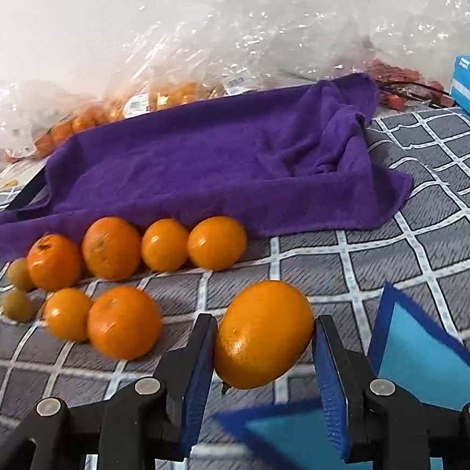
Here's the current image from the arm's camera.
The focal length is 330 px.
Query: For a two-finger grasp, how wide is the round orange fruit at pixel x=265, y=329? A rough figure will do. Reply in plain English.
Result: The round orange fruit at pixel x=265, y=329 has a width of 3 centimeters.
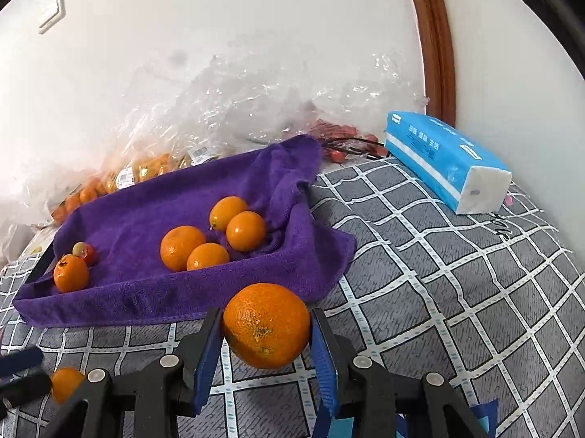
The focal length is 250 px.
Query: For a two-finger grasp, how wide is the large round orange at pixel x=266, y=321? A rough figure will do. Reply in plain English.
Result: The large round orange at pixel x=266, y=321 has a width of 4 centimeters.
